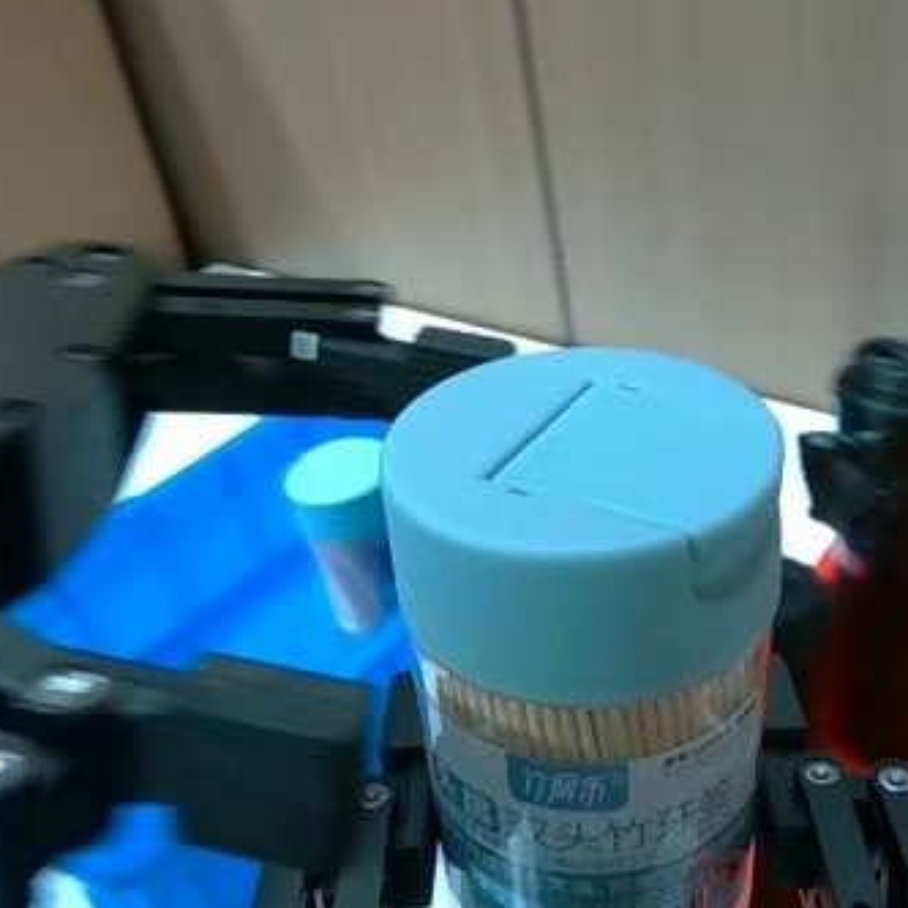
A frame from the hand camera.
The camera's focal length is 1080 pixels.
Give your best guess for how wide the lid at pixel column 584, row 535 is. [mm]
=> 41 millimeters
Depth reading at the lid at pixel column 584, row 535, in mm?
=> 106 millimeters
